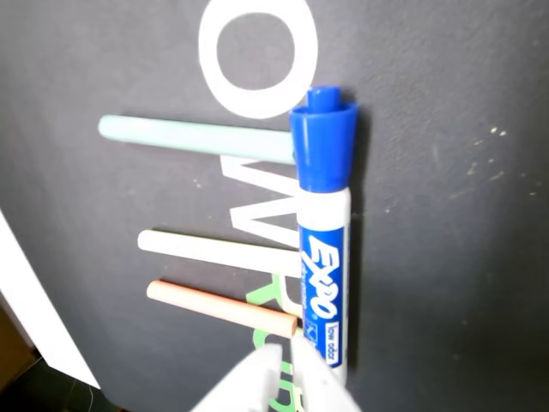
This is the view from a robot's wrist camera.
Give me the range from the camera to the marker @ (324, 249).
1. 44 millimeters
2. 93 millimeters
2. 93 millimeters
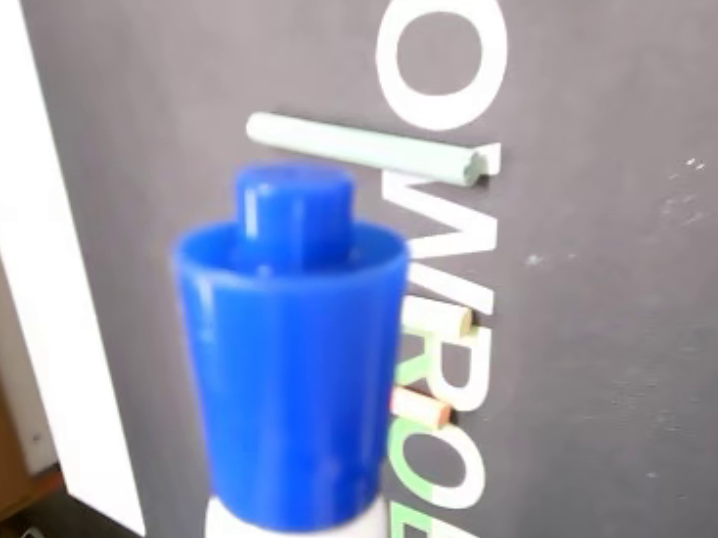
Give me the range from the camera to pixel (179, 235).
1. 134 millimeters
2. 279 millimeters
2. 279 millimeters
